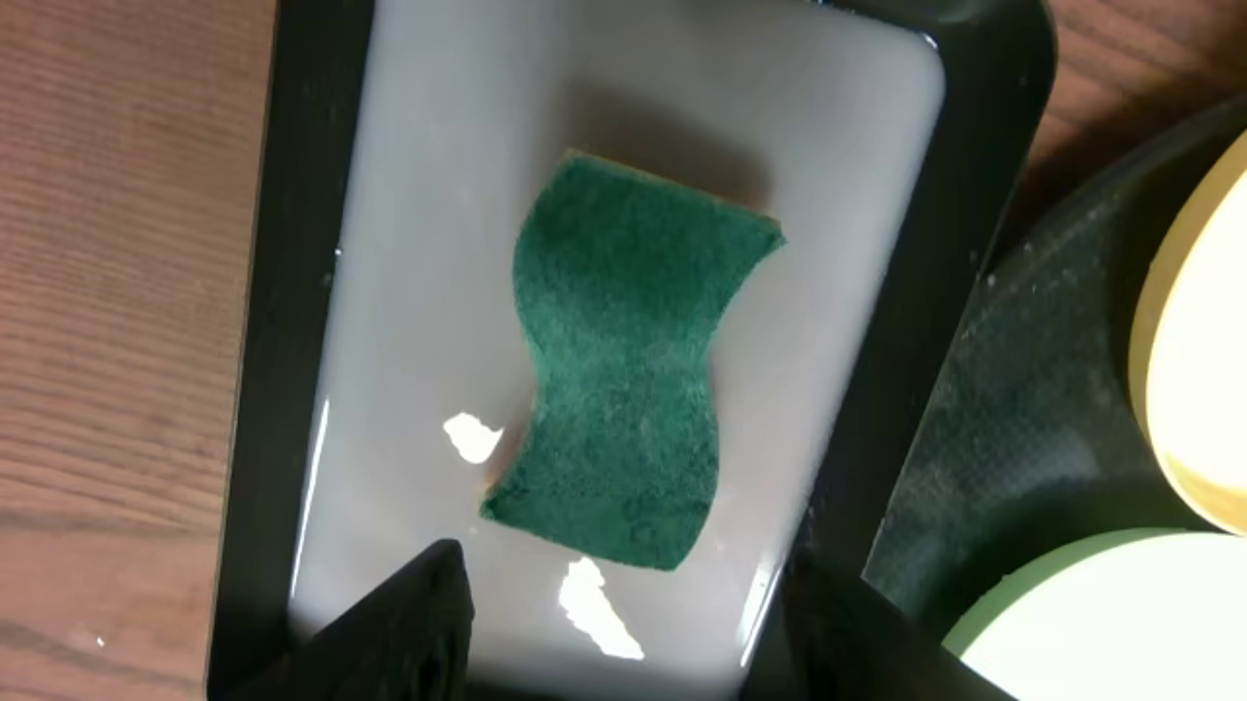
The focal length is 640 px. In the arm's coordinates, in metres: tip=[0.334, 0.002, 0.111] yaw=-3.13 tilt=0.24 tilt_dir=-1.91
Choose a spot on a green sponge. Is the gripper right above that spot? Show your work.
Green sponge: at (638, 252)
Spot straight below the gripper: (598, 395)
Error right in the picture ≈ 0.010 m
Error up in the picture ≈ 0.042 m
Picture right, in the arm's axes = (cos(yaw), sin(yaw)) = (cos(-3.13), sin(-3.13)) = (-1.000, -0.012)
Picture up, in the arm's axes = (-sin(yaw), cos(yaw)) = (0.012, -1.000)
Move = error right * picture right + error up * picture up = 0.010 * (-1.000, -0.012) + 0.042 * (0.012, -1.000) = (-0.009, -0.042) m
New position = tip + move = (0.334, 0.002) + (-0.009, -0.042) = (0.325, -0.040) m
Distance to move = sqrt((-0.009)^2 + (-0.042)^2) = 0.043 m
Lined up (within 0.02 m)? 0.043 >= 0.02, so no
